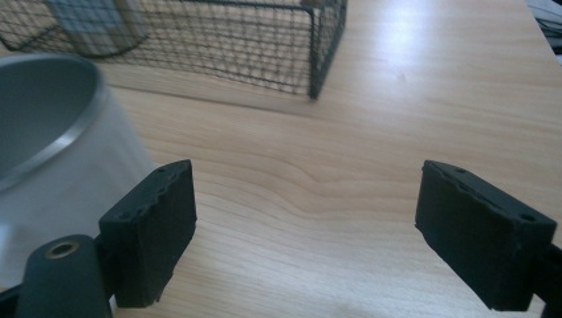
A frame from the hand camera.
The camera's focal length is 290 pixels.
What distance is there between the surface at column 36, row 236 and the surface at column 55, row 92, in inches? Best guess: 2.9in.
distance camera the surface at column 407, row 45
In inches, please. Looks like 11.9in.
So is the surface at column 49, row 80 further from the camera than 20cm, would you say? no
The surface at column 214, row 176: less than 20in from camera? yes
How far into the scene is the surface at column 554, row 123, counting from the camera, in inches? Estimated at 8.7in.
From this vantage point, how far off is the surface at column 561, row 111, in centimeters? Approximately 22.7cm.
